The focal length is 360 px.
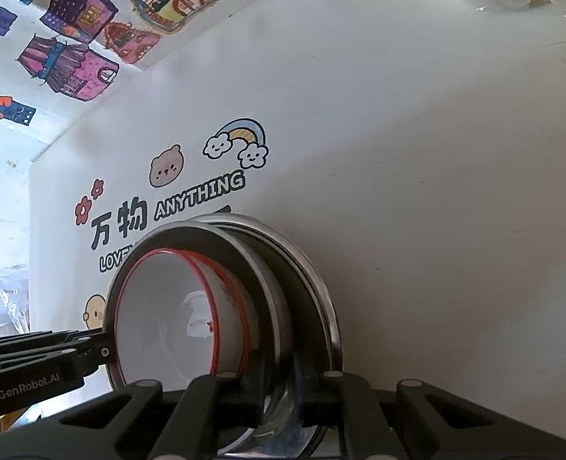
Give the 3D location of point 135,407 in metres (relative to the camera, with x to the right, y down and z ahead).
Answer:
(-0.034, 0.040, 0.070)

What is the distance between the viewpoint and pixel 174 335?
0.166m

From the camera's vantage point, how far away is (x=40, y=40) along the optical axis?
0.255m

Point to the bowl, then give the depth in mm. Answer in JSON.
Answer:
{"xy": [170, 318], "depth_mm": 169}

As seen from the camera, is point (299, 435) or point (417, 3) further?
point (417, 3)

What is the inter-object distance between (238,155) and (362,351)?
157 millimetres

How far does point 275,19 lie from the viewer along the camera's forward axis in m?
0.265

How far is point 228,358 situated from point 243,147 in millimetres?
165

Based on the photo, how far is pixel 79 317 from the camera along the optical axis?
313 mm

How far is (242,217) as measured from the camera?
6.96 inches

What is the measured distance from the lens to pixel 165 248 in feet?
0.514

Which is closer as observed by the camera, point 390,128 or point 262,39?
point 390,128

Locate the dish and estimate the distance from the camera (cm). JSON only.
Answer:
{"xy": [272, 294], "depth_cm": 14.1}

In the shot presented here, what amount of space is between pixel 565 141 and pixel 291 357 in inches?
7.48

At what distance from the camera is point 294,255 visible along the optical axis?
15.9cm

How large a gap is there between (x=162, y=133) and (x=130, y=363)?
0.206 meters

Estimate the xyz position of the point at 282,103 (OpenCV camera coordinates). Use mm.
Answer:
(0, -90, 245)

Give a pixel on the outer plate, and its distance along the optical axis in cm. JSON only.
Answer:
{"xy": [315, 285], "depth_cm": 15.4}

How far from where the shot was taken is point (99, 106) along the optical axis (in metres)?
0.365

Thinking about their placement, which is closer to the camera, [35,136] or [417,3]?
[417,3]
